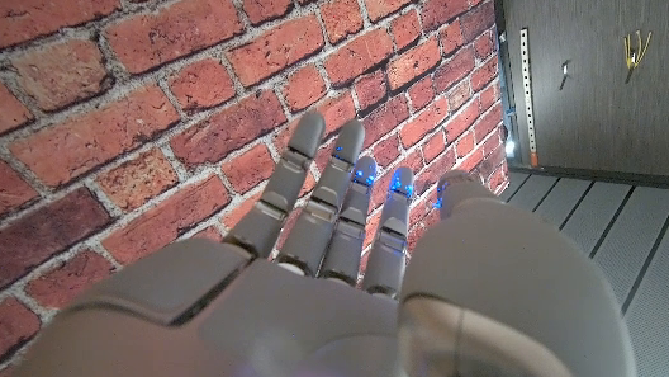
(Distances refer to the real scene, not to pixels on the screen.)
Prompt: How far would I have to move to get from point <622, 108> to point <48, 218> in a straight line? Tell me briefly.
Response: Straight-line distance, point <622, 108> to point <48, 218>: 86.1in.

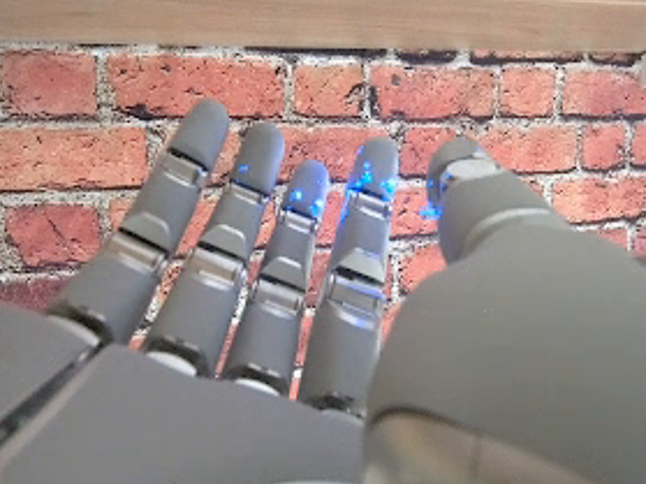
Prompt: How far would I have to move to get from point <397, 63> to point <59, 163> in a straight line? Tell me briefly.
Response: Straight-line distance, point <397, 63> to point <59, 163>: 15.7in.

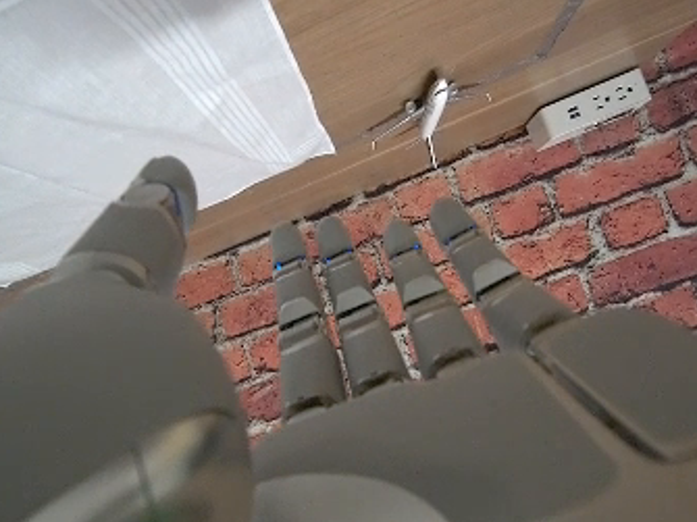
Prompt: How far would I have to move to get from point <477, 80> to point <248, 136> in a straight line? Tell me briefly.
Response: Straight-line distance, point <477, 80> to point <248, 136>: 9.7in.

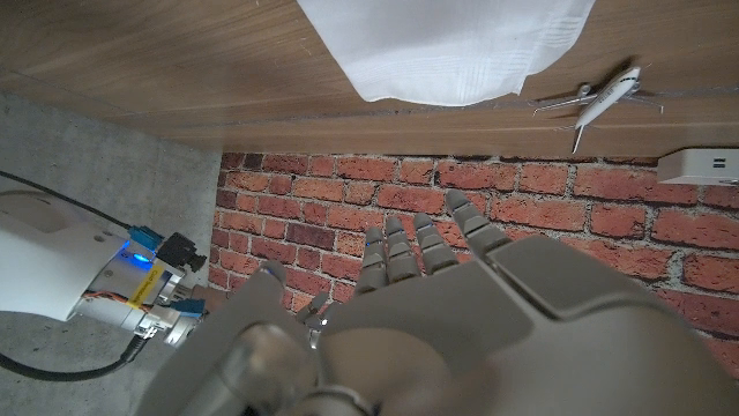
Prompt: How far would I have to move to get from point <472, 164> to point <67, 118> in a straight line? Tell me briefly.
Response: Straight-line distance, point <472, 164> to point <67, 118>: 42.4in.

